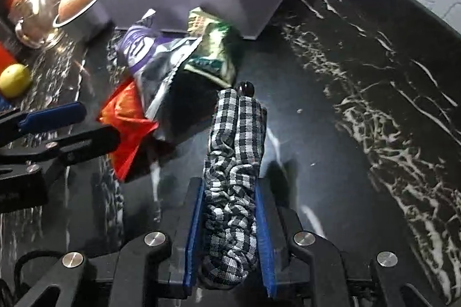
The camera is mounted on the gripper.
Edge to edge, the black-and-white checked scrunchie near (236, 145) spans 2.0 centimetres.
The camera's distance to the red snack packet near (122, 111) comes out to 19.1 centimetres.
